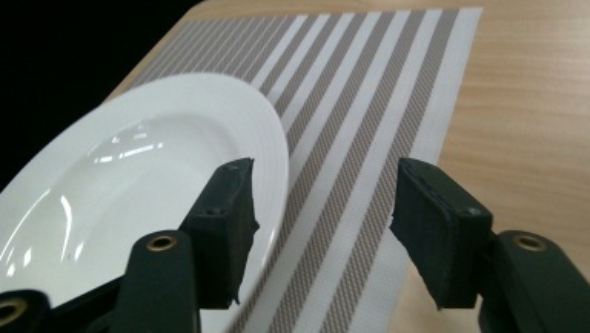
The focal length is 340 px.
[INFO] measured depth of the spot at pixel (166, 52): 34.7 centimeters
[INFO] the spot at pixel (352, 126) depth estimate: 20.2 centimeters
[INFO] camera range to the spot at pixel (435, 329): 12.9 centimeters
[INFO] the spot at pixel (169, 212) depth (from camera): 20.6 centimeters
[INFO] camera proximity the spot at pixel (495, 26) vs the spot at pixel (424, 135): the spot at pixel (424, 135)
